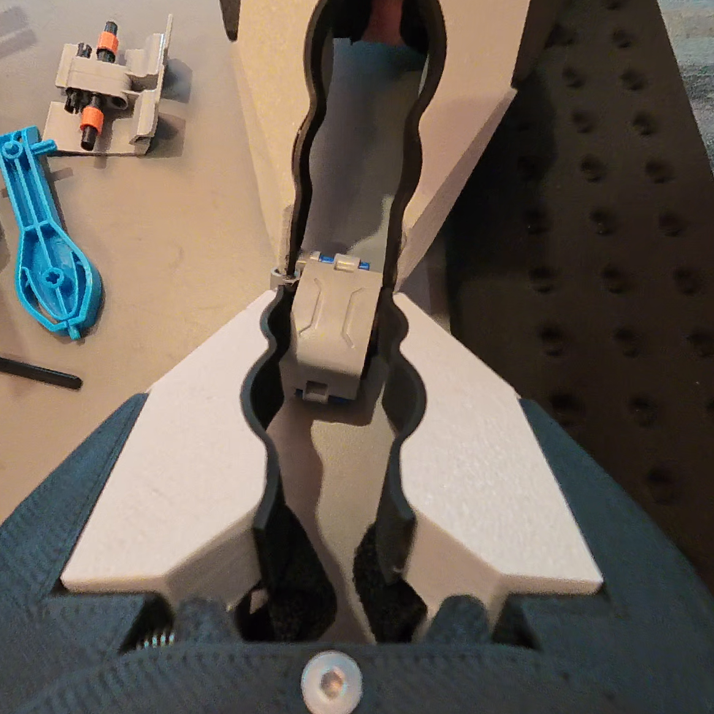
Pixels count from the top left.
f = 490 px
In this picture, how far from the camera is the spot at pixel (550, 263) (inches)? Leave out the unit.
6.5
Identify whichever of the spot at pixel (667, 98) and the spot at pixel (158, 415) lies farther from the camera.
spot at pixel (667, 98)
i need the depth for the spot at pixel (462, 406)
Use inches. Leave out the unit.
3.6
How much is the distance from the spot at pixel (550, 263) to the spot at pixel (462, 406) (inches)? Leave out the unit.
3.7
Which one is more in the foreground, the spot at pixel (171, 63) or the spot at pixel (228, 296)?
spot at pixel (228, 296)
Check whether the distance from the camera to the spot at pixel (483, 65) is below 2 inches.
nope
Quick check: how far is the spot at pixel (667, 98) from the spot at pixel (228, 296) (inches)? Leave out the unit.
7.1
